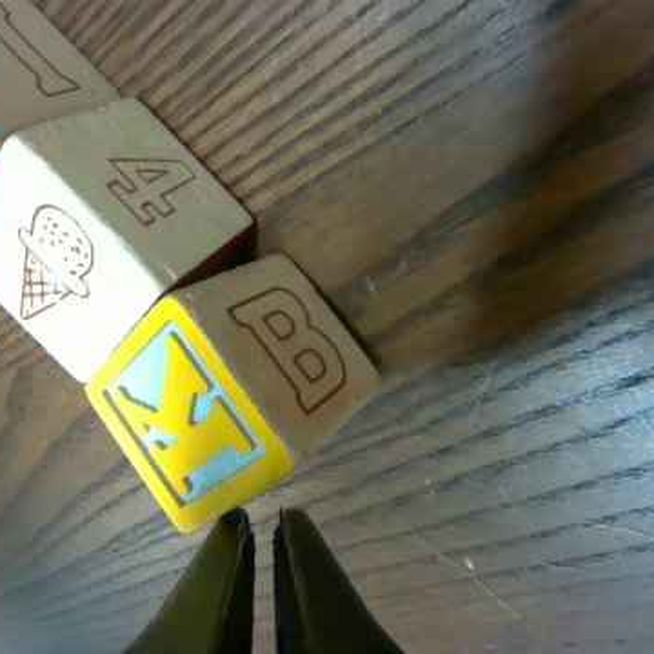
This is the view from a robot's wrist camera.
**Question:** Teleop here, how wide is the whitish block seen at (106, 215) so I can set the jaws?
Options: 4.2 cm | 11.9 cm | 7.1 cm | 2.5 cm
**Answer:** 4.2 cm

**Question:** Teleop here, how wide is the yellow-faced block seen at (238, 375) so I can set the jaws?
Options: 4.4 cm | 9.3 cm
**Answer:** 4.4 cm

**Question:** Guess how far the yellow-faced block seen at (238, 375) is from the lens.
Options: 2.1 cm | 8.6 cm | 4.3 cm | 1.0 cm
**Answer:** 8.6 cm

**Question:** Find the distance between the whitish block seen at (106, 215) and the camera.
Options: 5.2 cm | 8.8 cm
**Answer:** 8.8 cm

